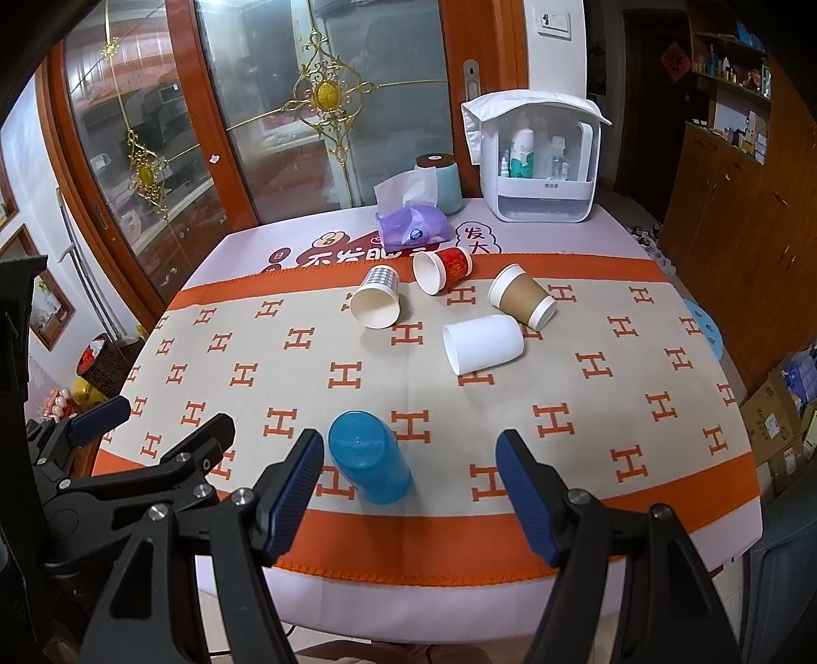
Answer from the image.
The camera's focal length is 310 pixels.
Operator: 80 millimetres wide hole, the red cup at (440, 268) pass or not
Robot: yep
Operator: how long is the thing, the red cup at (440, 268)
Answer in mm. A rough figure will do.
Robot: 97 millimetres
Operator: Which of these two is further from the camera: the red cup at (440, 268), the white cup at (486, 342)?
Robot: the red cup
